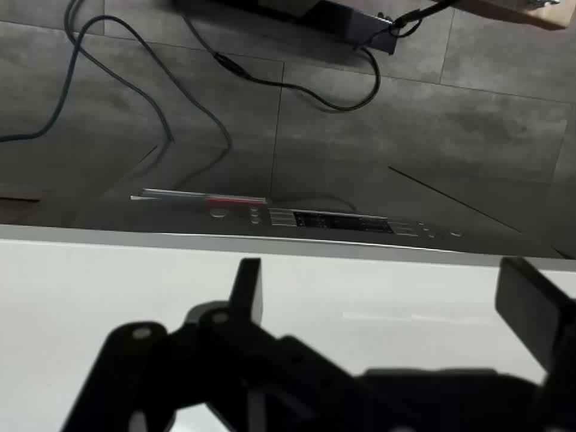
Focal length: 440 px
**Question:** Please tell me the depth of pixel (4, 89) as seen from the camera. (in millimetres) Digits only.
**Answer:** 1197

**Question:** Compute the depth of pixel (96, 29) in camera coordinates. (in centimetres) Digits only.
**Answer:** 118.5

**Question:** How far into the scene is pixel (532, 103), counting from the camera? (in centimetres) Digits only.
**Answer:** 140.2

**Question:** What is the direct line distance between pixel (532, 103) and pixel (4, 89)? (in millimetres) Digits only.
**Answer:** 1557

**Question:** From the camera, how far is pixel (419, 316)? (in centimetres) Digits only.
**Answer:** 47.1

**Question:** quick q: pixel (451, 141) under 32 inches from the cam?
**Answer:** No.

